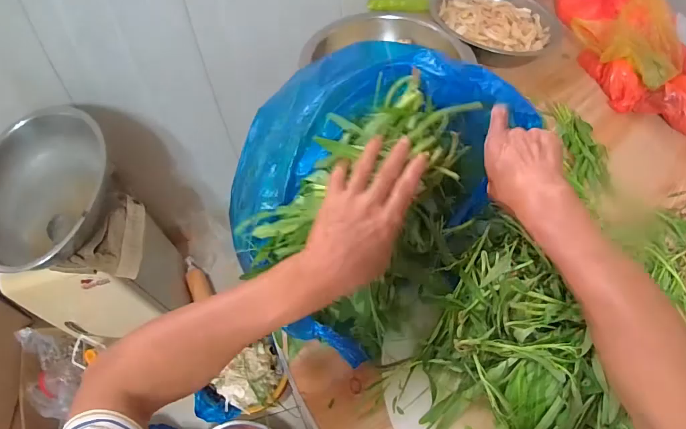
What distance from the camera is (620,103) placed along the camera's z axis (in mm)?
651

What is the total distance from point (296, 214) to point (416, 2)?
0.646 meters

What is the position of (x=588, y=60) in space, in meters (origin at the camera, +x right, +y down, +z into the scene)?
(0.518, -0.312, 0.715)

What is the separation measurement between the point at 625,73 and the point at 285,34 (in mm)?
769

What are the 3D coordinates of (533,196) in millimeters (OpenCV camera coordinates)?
(173, -13, 349)

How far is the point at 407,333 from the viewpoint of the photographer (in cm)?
46.9

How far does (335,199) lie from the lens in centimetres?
43.1

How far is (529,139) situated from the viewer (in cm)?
38.8

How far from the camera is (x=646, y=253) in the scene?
47.7cm

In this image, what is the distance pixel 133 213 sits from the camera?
79.8 cm

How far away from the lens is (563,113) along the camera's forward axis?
65.0 cm

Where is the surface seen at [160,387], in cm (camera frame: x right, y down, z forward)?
(-16.5, 16.0, 32.4)

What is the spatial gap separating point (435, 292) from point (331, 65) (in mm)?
319

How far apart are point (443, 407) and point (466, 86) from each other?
1.211ft

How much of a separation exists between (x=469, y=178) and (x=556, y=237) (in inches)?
9.36

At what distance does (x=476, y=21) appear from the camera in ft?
2.448

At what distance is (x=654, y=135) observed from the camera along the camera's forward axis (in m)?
0.633
